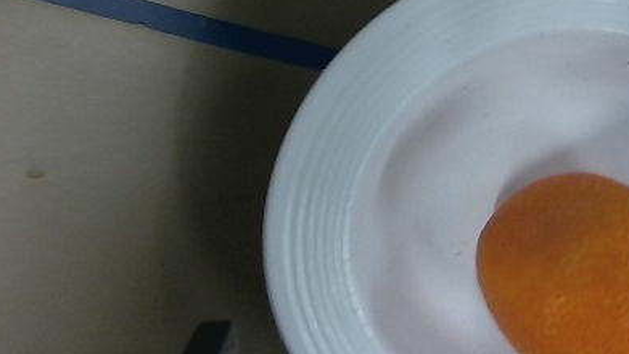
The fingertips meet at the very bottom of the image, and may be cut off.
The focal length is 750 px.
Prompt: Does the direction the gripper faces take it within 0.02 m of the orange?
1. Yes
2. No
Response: 2

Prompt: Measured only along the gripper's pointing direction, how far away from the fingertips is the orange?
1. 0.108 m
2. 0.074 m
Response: 2

